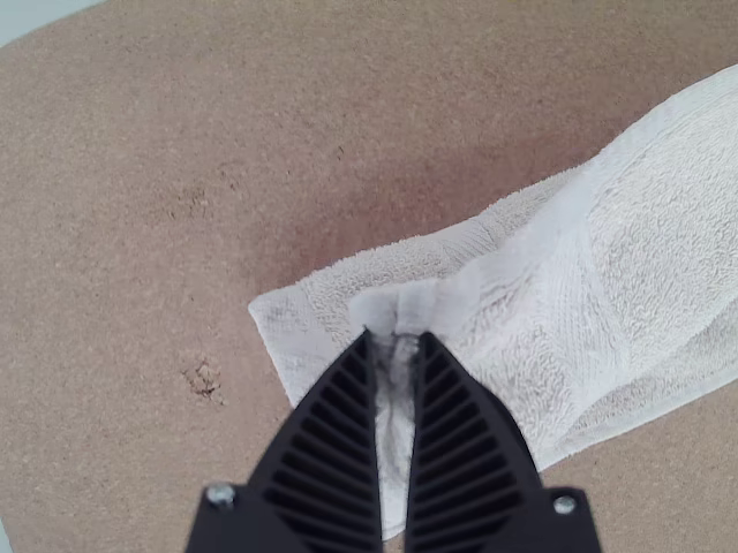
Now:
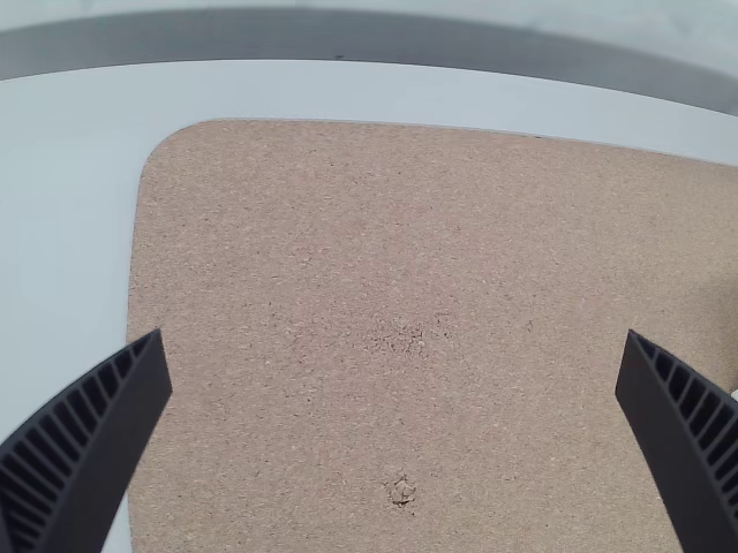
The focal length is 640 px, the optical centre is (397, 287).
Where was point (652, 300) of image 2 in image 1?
[518, 89]
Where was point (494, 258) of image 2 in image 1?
[288, 82]
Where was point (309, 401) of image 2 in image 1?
[98, 295]
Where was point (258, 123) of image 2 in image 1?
[43, 26]
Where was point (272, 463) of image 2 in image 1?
[75, 370]
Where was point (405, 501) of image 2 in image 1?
[210, 389]
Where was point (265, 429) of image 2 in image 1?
[64, 334]
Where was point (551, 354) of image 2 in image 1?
[372, 180]
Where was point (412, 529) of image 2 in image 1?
[222, 422]
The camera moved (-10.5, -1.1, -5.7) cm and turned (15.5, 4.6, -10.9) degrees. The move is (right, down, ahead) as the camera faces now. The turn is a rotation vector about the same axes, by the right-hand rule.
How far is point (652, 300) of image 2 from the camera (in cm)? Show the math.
Same point in image 1: (518, 89)
Lens distortion: too large to triangulate
Depth ≈ 33.4 cm
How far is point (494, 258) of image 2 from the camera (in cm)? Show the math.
Same point in image 1: (288, 82)
Lens distortion: too large to triangulate
Depth ≈ 31.9 cm
